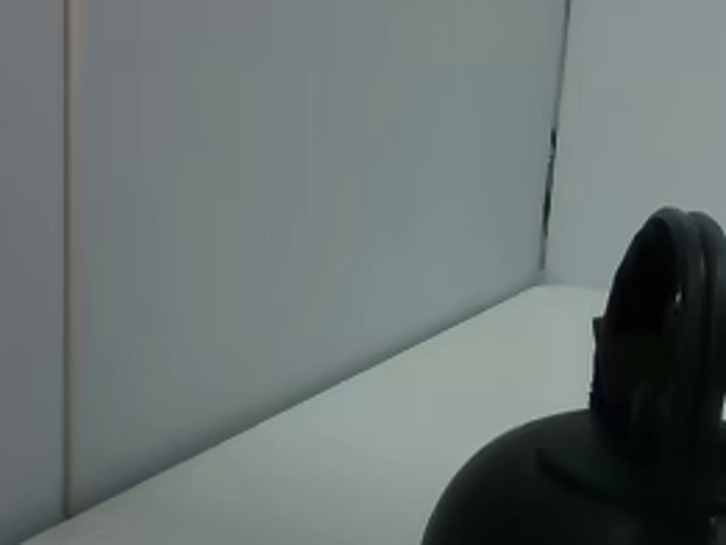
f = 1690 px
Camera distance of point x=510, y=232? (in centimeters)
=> 90.3
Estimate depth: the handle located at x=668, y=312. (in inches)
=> 17.3
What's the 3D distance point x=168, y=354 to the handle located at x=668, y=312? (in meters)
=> 0.269
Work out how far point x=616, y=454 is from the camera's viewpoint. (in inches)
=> 18.0
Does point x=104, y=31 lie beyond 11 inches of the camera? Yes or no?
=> Yes.
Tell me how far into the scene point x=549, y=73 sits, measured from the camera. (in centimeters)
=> 89.8
